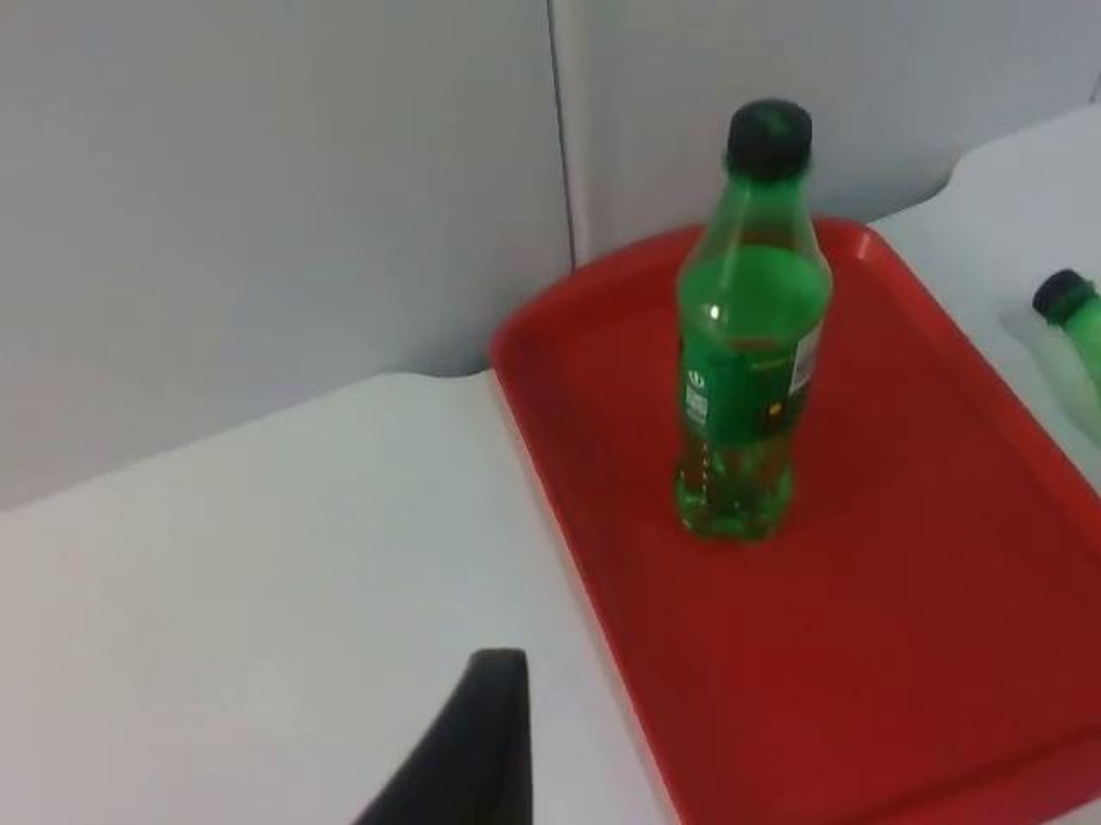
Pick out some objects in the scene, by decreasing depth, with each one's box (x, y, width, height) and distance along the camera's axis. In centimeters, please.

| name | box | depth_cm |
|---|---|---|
| red tray | [492, 220, 609, 605] | 50.2 |
| green plastic bottle | [674, 100, 159, 441] | 40.9 |

